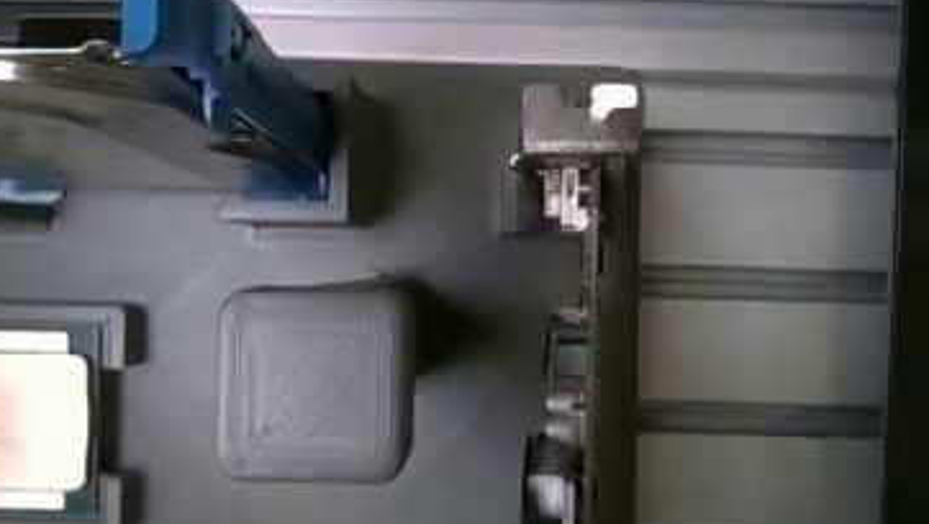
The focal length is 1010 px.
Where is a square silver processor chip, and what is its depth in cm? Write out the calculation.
Pixel: (11, 409)
Opposite edges: (11, 490), (16, 349)
Span in pixels = √((16 − 11)² + (490 − 349)²) = 141 px
Physical span ≈ 3.9 cm
Distance from the camera = focal length × physical span / span in pixels = 1010 × 3.9 / 141 = 27.9 cm
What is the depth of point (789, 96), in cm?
29.7
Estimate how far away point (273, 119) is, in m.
0.202
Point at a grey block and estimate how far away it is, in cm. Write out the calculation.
Pixel: (314, 396)
Opposite edges: (312, 482), (319, 290)
Span in pixels = √((319 − 312)² + (482 − 290)²) = 192 px
Physical span ≈ 2.9 cm
Distance from the camera = focal length × physical span / span in pixels = 1010 × 2.9 / 192 = 15.3 cm
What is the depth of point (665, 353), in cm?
29.6
